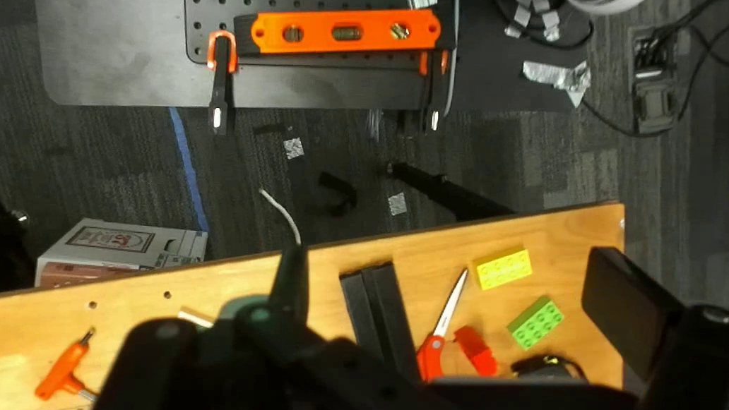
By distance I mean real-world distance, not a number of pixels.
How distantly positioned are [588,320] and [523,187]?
0.979 meters

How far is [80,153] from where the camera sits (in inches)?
53.43

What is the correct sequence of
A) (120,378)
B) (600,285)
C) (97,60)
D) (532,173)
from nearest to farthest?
(120,378) → (600,285) → (97,60) → (532,173)

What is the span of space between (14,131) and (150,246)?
0.467 meters

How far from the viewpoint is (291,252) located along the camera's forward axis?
0.488 feet

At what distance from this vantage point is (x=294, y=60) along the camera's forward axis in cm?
55.9

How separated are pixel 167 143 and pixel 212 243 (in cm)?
30.7

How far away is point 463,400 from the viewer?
3.61 inches

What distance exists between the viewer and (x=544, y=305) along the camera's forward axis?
0.643 meters

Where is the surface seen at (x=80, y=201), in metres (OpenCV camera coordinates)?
(-0.768, -0.010, 1.385)

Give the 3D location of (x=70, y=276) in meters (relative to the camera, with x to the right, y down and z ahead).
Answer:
(-0.664, 0.163, 1.158)

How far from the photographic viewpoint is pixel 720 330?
112mm

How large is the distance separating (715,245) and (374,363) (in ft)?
6.748

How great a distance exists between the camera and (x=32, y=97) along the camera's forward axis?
130.8 cm

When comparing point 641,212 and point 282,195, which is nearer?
point 282,195

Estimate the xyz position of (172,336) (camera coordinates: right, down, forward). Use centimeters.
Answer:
(-3.9, 2.7, 10.4)

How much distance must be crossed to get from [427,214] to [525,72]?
3.202ft

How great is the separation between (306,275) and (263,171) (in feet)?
4.391

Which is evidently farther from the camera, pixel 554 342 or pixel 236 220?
pixel 236 220

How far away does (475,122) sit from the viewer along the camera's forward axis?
151.9cm

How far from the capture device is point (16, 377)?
0.572 meters

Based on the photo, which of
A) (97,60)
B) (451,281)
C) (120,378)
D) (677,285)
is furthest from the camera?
(677,285)

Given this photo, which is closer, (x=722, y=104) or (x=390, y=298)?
(x=390, y=298)
